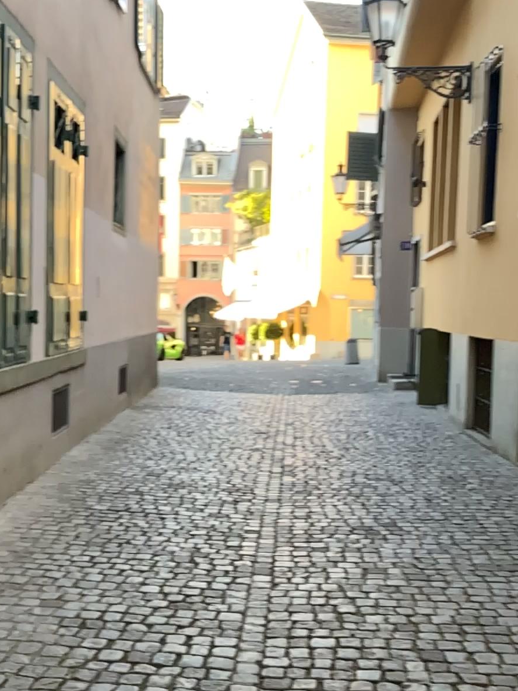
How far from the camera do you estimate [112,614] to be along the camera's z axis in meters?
3.88

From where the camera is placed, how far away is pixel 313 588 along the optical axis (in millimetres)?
4277

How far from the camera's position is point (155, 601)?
4.06 m

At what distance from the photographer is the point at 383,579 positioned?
4.38 m
